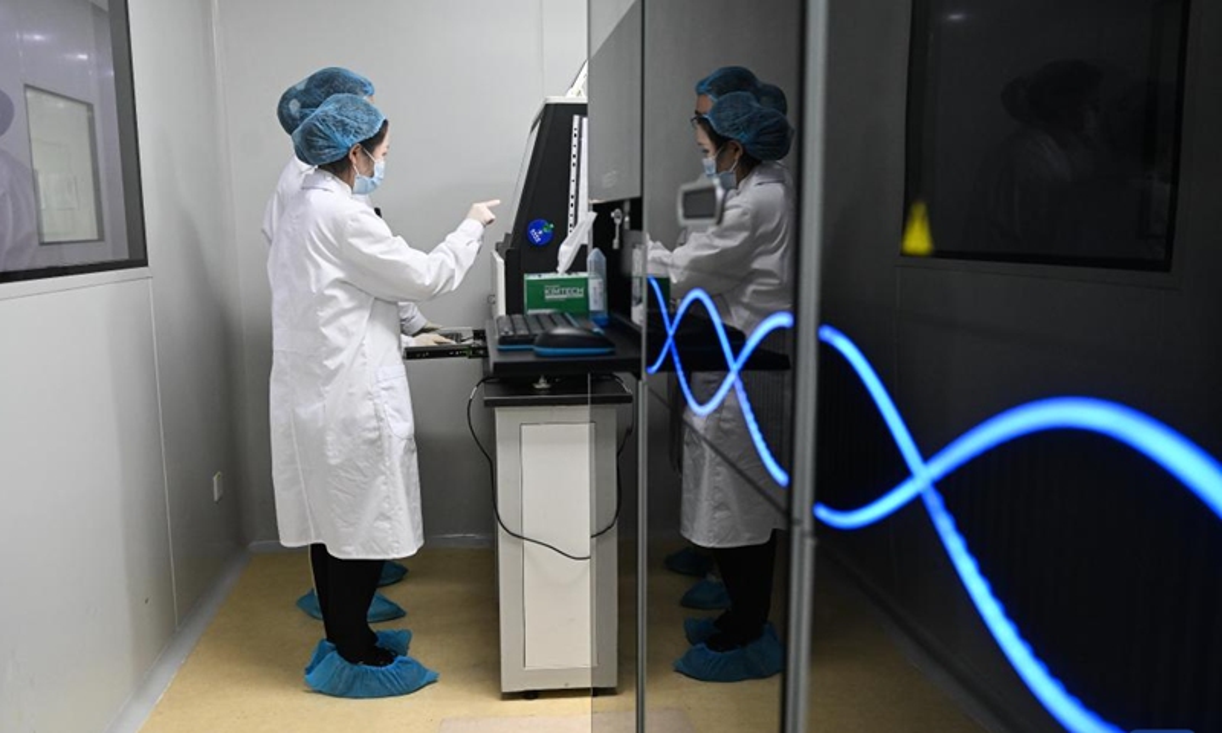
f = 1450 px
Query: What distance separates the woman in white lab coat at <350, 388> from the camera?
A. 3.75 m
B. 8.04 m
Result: A.
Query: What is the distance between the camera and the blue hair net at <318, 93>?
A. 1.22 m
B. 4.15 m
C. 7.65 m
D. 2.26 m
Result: B.
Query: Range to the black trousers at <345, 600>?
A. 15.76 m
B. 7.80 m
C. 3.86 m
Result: C.
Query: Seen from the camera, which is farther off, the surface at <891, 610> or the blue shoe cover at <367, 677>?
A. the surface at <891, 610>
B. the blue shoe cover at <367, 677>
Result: B.
